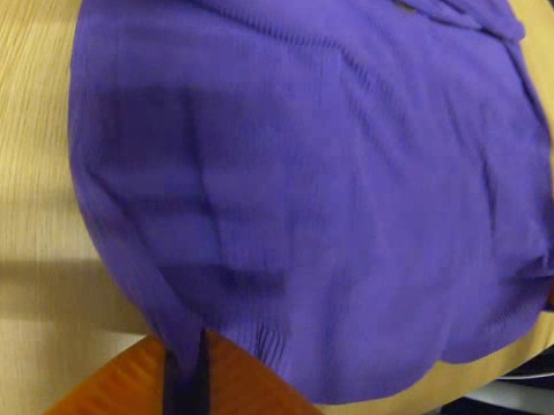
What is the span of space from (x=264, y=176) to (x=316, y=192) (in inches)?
1.11

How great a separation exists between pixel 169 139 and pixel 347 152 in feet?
0.302

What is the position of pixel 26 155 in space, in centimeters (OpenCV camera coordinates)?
(-11.6, -2.8, 14.3)

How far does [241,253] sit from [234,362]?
6.0 cm

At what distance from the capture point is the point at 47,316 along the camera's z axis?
14.2 centimetres

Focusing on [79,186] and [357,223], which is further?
[357,223]

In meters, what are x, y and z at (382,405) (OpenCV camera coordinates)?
(0.080, 0.148, 0.210)

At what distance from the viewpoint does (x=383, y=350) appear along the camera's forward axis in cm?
19.0

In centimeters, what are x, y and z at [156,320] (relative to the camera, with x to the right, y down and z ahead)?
(-4.7, 5.3, 13.8)

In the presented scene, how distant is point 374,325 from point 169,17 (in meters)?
0.216

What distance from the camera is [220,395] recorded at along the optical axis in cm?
9.5

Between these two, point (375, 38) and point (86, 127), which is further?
point (375, 38)

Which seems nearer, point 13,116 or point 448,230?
point 13,116

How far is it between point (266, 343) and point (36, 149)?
15.3 cm

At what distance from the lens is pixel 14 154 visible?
14.0 cm

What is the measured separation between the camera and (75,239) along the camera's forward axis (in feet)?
0.496

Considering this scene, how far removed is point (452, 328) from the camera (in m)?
0.216

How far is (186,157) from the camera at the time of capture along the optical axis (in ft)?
0.527

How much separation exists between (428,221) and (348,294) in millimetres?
72

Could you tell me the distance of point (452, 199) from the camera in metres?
0.222

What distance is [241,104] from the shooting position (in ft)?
0.565
